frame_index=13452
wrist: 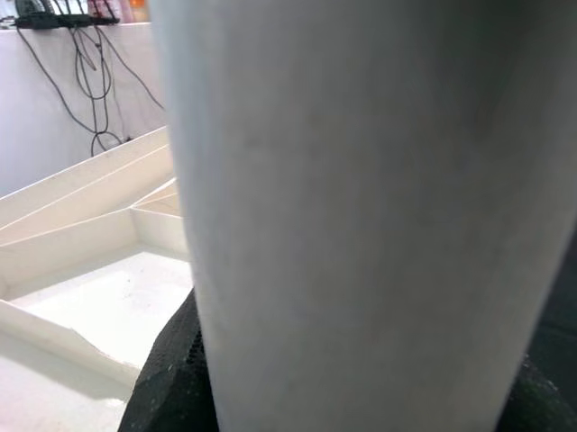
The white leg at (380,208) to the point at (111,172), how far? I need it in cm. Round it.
roughly 32 cm
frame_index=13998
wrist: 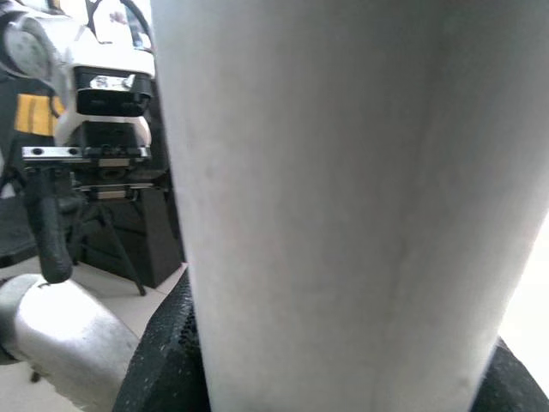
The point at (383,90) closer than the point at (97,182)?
yes
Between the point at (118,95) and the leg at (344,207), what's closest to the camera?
the leg at (344,207)
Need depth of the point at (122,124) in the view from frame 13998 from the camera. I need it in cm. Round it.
roughly 22 cm
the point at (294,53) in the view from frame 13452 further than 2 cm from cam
yes
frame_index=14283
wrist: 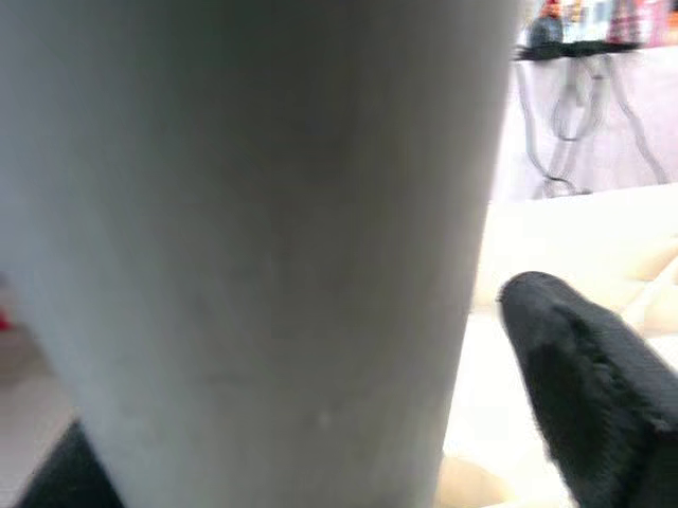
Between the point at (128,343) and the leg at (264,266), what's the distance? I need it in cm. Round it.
roughly 2 cm
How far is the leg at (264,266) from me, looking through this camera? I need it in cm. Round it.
roughly 4 cm
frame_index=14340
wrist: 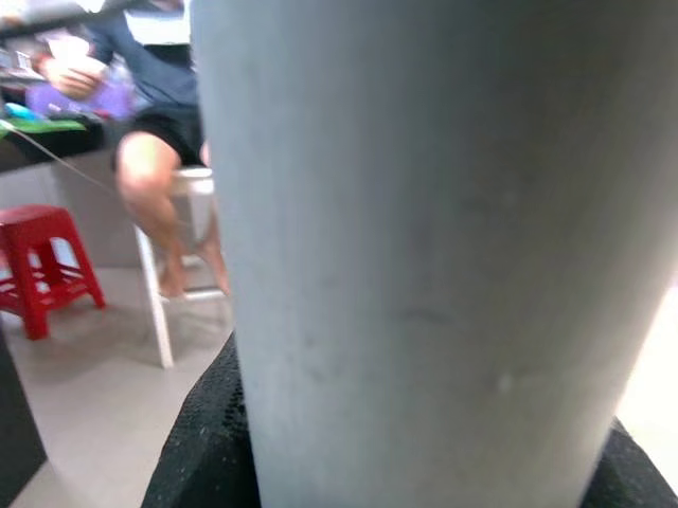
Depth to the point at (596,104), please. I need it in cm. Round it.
roughly 4 cm
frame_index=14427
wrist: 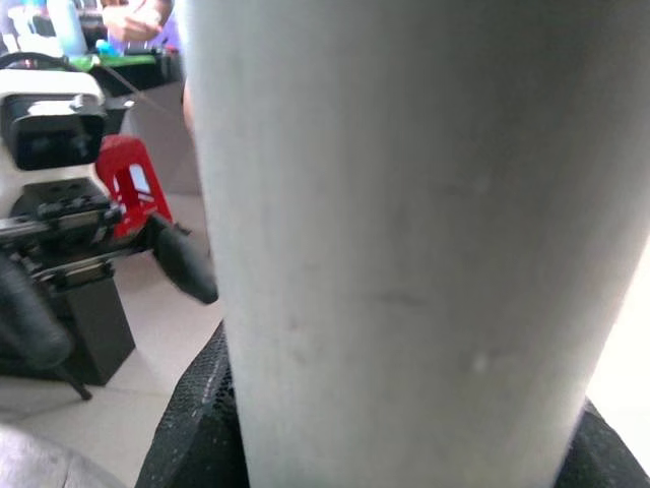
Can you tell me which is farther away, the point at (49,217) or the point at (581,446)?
the point at (49,217)
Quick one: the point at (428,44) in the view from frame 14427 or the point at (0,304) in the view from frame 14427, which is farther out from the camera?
the point at (0,304) in the view from frame 14427
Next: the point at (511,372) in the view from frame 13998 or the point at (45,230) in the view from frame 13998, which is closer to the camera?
the point at (511,372) in the view from frame 13998
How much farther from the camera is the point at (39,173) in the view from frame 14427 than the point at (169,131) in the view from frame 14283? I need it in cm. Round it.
18 cm
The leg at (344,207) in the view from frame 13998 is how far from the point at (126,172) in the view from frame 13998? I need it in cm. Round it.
roughly 21 cm
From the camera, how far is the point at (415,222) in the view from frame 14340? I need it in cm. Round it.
roughly 5 cm
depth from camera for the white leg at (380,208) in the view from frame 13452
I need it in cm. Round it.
roughly 4 cm
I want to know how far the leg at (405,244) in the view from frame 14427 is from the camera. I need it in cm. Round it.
roughly 5 cm
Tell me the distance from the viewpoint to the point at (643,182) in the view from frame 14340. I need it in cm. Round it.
roughly 5 cm
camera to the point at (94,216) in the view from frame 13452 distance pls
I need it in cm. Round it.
roughly 30 cm
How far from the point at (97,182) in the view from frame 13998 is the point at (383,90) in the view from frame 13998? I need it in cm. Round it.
roughly 23 cm
